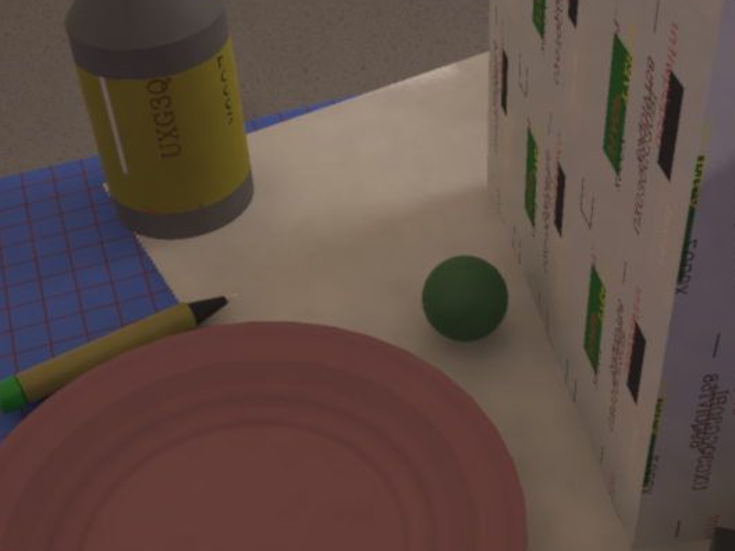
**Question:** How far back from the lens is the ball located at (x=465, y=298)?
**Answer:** 0.417 meters

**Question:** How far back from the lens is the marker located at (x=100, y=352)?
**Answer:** 0.432 meters

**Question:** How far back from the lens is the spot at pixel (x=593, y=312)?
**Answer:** 0.366 meters

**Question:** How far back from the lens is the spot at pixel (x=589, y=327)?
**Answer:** 0.374 meters

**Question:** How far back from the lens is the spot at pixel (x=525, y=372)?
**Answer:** 0.425 meters

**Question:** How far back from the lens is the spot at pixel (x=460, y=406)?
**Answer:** 0.388 meters

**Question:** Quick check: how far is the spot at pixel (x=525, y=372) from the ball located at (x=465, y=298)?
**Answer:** 0.039 meters

